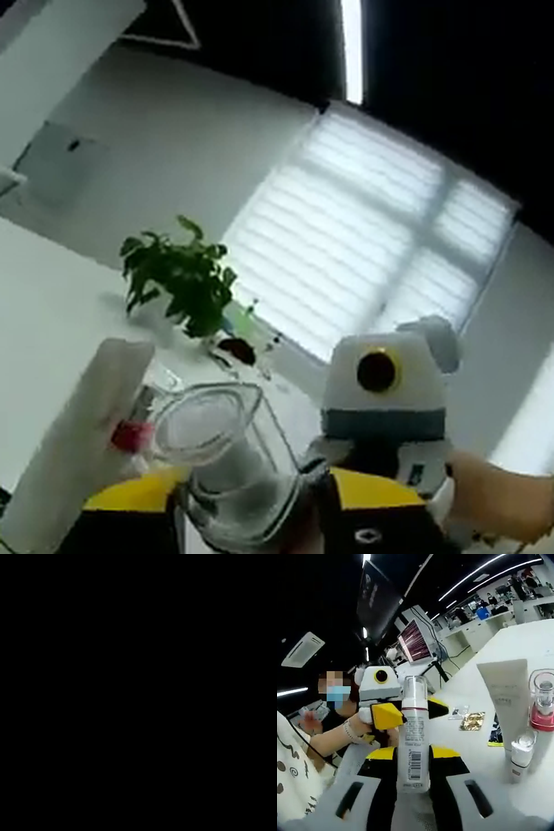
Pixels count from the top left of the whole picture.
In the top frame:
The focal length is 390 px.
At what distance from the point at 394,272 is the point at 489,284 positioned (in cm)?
74.4

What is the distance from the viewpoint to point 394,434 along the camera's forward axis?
20.3 centimetres

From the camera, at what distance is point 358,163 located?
2.799 meters

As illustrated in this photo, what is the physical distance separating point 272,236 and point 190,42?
2124 mm

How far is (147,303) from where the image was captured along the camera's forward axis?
1038 millimetres

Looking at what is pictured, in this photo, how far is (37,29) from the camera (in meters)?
1.884

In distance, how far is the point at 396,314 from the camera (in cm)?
252.1

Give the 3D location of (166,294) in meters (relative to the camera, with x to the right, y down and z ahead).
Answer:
(-0.303, 0.046, 1.032)

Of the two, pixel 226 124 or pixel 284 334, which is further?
pixel 226 124

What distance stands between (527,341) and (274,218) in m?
2.101

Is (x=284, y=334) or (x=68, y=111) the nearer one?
(x=284, y=334)

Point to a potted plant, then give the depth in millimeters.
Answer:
(179, 272), 1012 millimeters

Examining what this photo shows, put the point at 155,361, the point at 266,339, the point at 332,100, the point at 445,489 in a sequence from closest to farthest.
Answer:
the point at 445,489
the point at 155,361
the point at 266,339
the point at 332,100

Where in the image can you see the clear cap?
[225,457]

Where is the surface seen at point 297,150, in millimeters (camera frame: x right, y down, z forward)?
(169, -976, 2866)

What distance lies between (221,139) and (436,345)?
3.006 metres

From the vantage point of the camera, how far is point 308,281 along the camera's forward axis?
2626 millimetres

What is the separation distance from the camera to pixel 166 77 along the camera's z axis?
10.505ft

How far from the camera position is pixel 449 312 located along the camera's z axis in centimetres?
249.2
